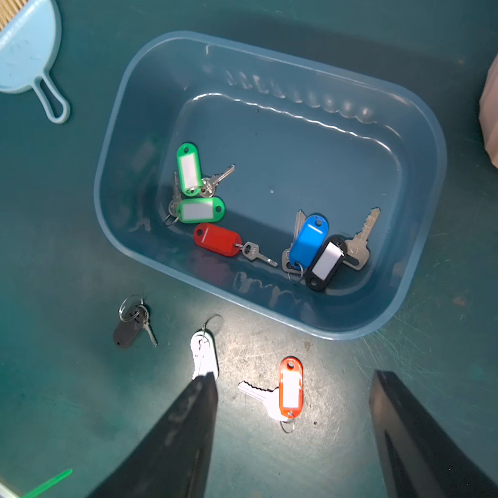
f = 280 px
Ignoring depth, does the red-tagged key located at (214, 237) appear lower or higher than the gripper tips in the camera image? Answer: higher
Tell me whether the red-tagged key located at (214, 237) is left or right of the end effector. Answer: left
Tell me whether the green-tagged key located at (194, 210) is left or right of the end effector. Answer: left
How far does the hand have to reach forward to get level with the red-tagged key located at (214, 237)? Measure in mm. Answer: approx. 177 millimetres
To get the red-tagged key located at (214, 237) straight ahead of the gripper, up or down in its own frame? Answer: down
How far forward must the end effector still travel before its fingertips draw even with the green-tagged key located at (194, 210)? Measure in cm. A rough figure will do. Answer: approx. 19 centimetres
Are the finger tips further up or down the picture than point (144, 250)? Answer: down
